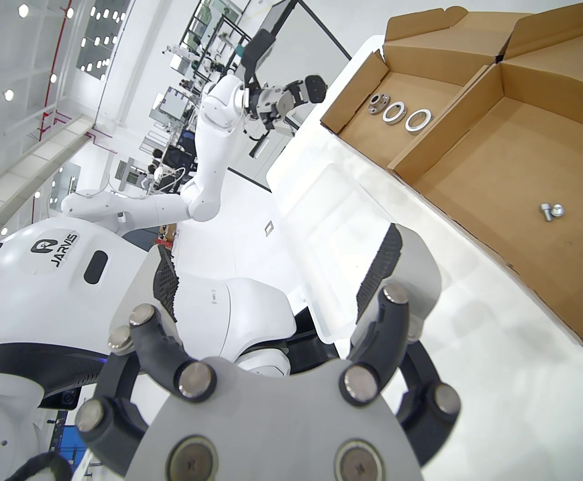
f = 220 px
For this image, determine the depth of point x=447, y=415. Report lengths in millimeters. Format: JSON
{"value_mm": 52}
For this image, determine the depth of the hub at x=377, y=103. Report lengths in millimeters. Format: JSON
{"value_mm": 535}
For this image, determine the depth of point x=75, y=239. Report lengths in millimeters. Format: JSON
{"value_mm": 354}
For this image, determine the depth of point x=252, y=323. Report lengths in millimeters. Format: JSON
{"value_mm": 490}
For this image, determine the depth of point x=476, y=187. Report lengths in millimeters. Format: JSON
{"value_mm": 310}
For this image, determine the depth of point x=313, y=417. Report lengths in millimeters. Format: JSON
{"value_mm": 51}
